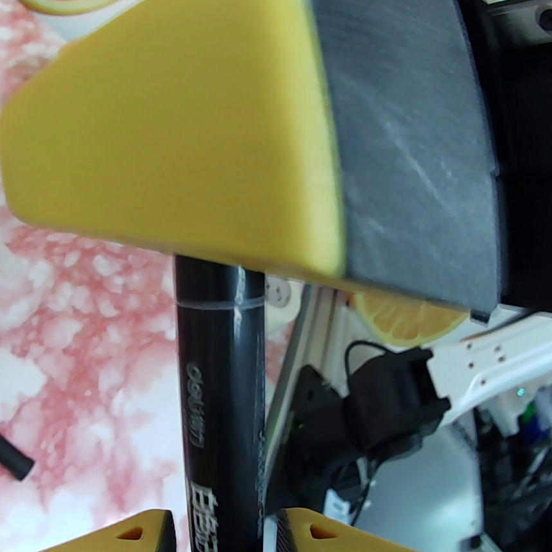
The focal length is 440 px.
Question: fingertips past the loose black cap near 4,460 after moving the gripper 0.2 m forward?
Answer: Yes.

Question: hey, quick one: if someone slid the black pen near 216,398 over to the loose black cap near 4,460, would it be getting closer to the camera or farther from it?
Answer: Farther.

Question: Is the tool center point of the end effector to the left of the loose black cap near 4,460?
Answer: No.

